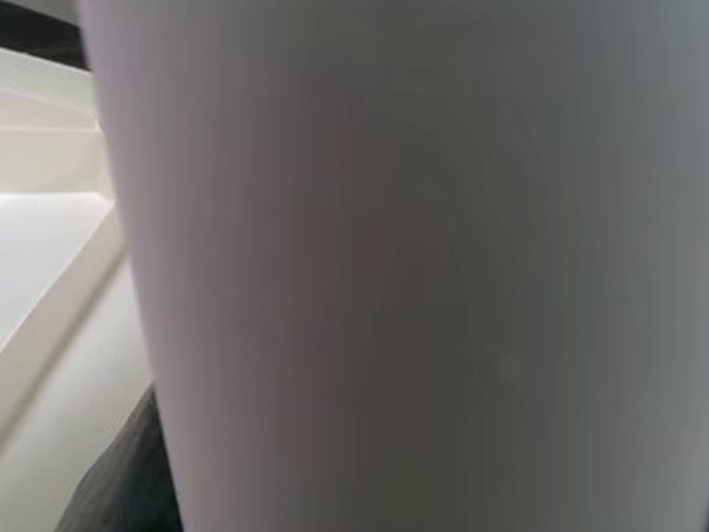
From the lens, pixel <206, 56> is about 48mm away.
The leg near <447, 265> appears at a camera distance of 50mm.
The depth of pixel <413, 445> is 55mm.
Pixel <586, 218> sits 49mm from the camera.
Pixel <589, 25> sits 46mm from the camera.
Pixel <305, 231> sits 50mm from the camera.
